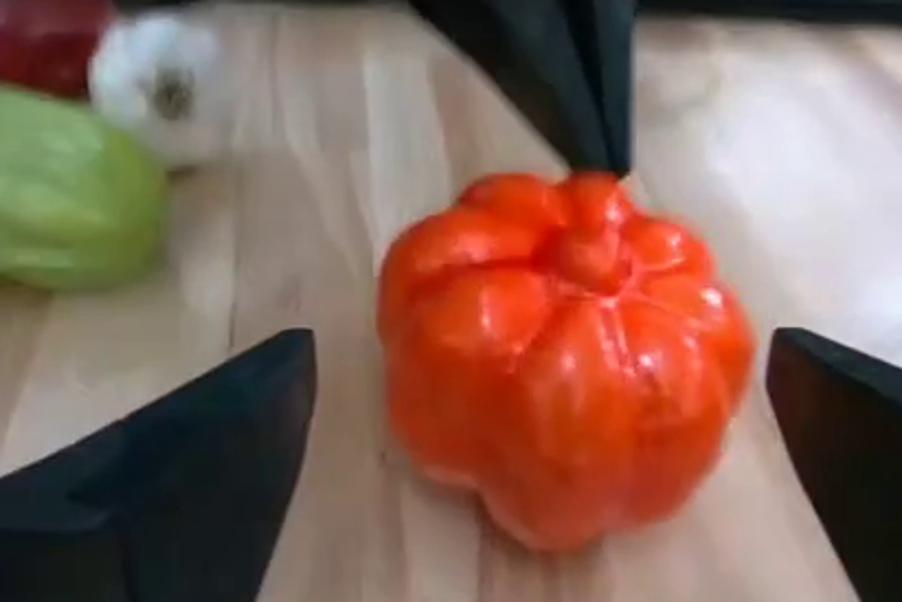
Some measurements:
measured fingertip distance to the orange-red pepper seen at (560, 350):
0.02 m
